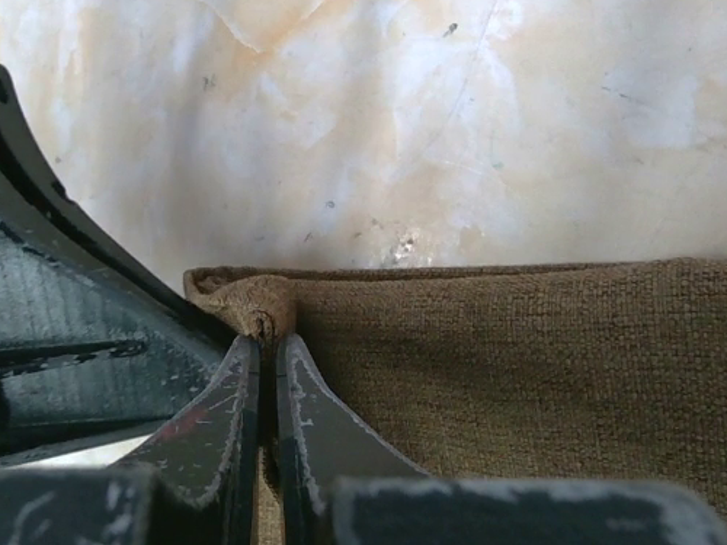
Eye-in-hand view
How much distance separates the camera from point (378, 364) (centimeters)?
About 15.6 cm.

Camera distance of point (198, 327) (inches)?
About 6.3 in.

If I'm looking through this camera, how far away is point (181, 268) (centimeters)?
About 21.4 cm.

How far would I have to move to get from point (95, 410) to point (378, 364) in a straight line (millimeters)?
About 72 mm.

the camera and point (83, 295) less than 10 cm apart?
No.

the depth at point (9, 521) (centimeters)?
About 3.3 cm.

